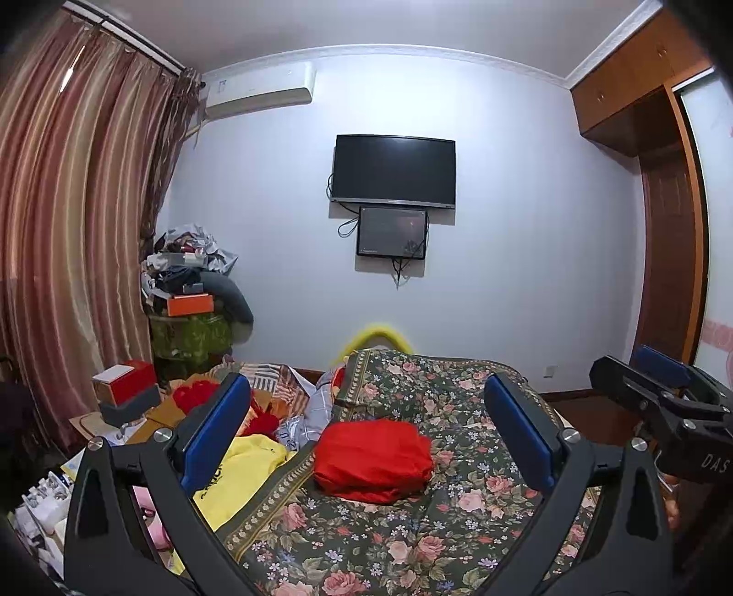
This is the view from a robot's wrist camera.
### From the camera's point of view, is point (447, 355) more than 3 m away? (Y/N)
N

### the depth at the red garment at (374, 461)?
0.50 m

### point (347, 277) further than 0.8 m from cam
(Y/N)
Y

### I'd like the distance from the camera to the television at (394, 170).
1.52 m

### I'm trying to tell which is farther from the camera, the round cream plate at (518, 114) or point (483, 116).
I can't tell, because I don't see any round cream plate.

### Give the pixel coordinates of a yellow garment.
(243, 477)

